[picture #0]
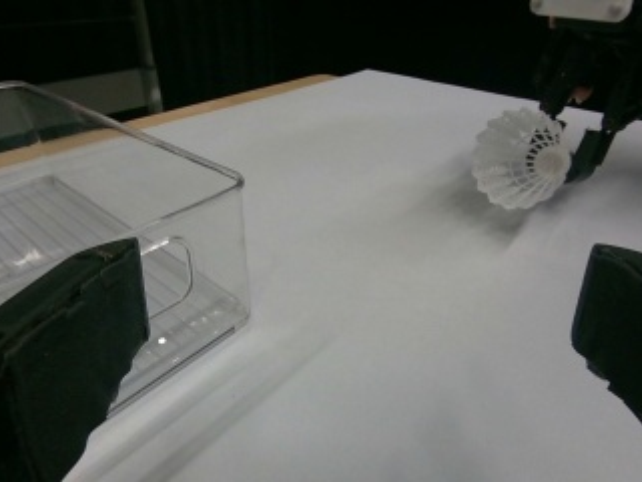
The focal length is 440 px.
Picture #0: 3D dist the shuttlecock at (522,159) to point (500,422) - 20.1 cm.
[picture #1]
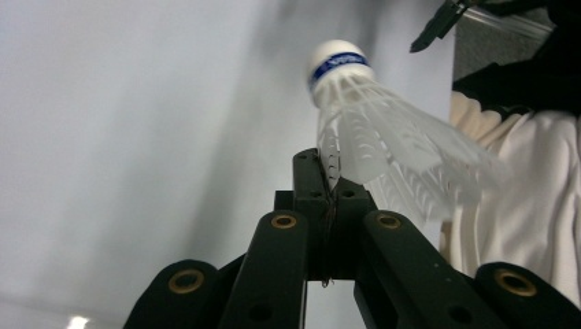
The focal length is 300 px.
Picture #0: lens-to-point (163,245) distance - 15.8 cm.
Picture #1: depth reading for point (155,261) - 21.9 cm.
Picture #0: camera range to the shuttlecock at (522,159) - 31.2 cm.
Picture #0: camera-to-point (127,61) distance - 159.5 cm.
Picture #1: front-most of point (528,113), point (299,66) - Point (299,66).
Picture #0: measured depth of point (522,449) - 16.9 cm.
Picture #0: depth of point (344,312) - 23.2 cm.
